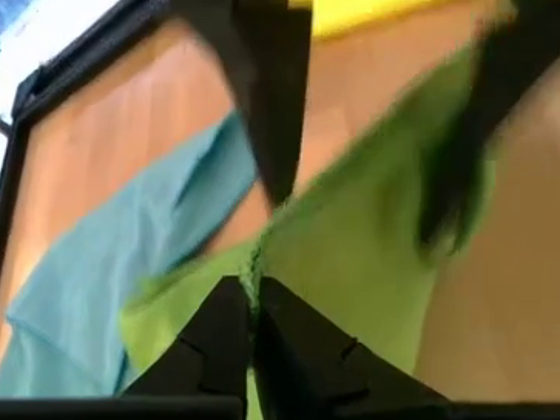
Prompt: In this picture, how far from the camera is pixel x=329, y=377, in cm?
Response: 6.5

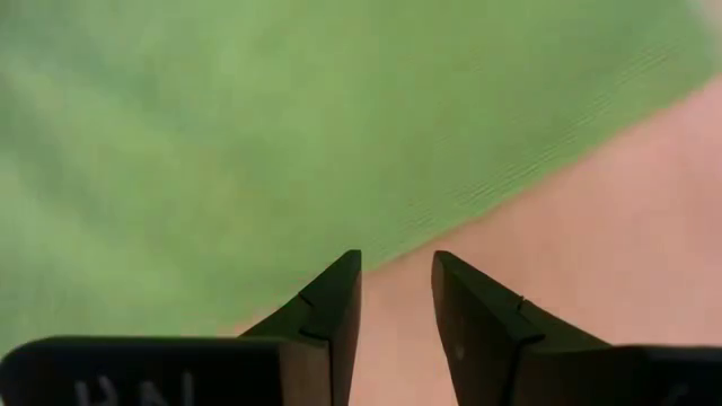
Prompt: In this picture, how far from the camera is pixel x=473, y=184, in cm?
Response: 13.9

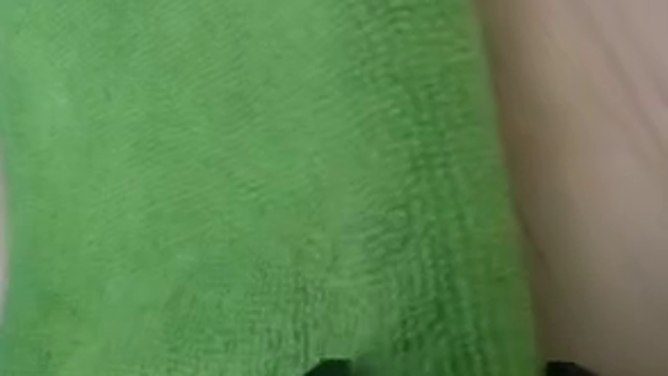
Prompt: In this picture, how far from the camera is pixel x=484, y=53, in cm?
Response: 11.5

